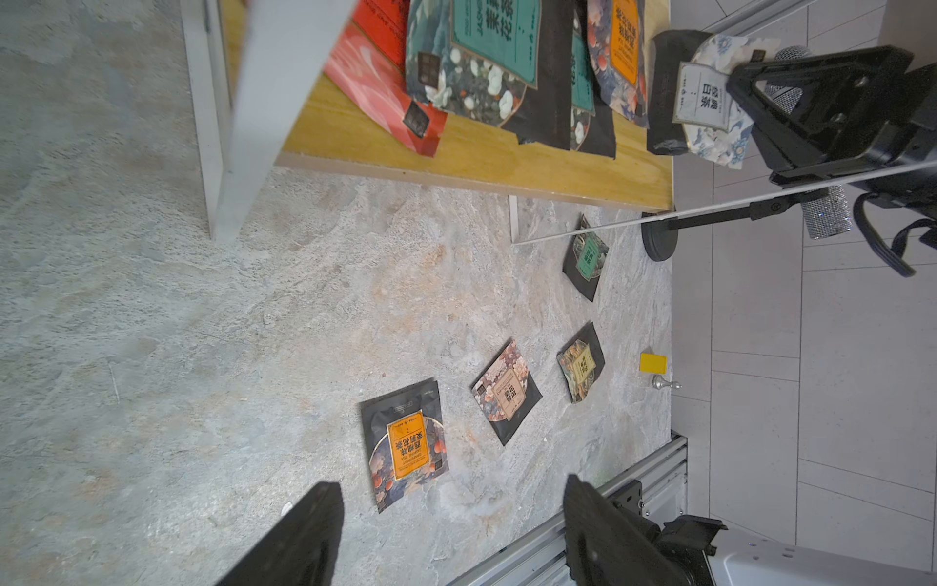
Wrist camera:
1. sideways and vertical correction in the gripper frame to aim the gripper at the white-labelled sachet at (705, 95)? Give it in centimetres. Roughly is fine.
The sideways and vertical offset from the gripper's axis to the white-labelled sachet at (705, 95) is 19 centimetres to the right and 11 centimetres up.
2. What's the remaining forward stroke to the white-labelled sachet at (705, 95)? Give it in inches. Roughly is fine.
Still 9 inches.
